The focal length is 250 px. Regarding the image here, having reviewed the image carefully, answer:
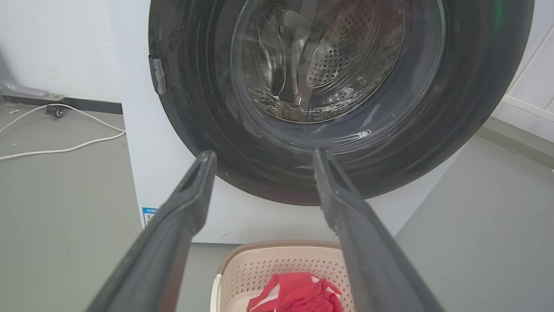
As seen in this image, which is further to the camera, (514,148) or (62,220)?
(514,148)

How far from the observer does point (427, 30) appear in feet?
1.140

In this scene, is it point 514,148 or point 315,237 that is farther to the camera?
point 514,148

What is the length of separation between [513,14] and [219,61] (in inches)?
15.32

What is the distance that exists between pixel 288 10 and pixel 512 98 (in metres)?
1.780

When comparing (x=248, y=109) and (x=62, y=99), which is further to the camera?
(x=62, y=99)

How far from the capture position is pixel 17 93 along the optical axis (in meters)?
0.898

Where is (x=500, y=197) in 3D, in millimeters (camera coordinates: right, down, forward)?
(927, 173, 1028)

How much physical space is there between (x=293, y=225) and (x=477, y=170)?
1076 millimetres

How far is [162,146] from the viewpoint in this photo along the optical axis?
42.7cm

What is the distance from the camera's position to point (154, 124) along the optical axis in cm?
39.9

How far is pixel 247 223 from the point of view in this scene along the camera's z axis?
58.0 centimetres

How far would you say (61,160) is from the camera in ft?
2.546

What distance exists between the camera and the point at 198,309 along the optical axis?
1.725ft

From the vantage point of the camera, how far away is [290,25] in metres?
0.367

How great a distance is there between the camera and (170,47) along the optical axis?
306 mm

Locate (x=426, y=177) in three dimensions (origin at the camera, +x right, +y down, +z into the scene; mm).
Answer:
(318, 45, 534)

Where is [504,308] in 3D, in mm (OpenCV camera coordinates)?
(598, 401, 648)

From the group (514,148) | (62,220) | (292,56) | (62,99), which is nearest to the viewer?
(292,56)

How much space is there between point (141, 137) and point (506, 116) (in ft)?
6.620

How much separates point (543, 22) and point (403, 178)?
32.2 cm

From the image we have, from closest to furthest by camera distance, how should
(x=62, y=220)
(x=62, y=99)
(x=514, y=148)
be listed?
(x=62, y=220)
(x=62, y=99)
(x=514, y=148)

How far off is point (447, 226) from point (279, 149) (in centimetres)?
74.2
